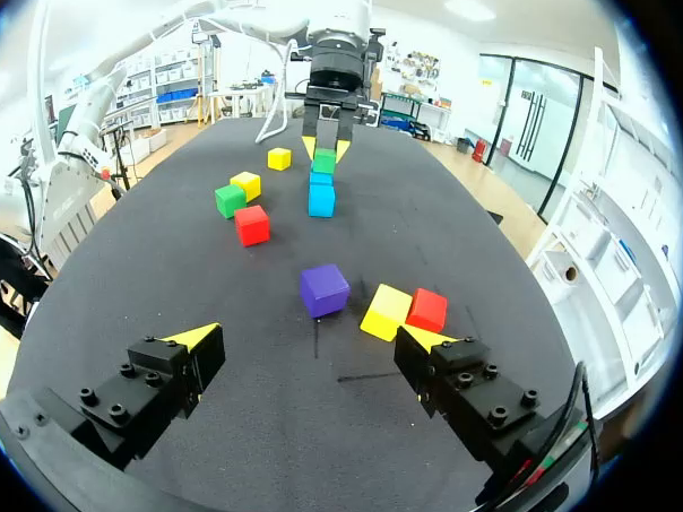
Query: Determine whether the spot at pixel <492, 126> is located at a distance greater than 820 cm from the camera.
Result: No.
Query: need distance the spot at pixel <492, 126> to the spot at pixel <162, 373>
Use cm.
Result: 512.9
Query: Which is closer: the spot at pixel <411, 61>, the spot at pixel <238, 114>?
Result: spot at pixel <238, 114>
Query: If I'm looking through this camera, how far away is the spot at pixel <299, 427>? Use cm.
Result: 12.7
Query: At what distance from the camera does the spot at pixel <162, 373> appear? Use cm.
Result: 5.3
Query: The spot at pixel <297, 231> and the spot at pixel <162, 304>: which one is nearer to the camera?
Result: spot at pixel <162, 304>
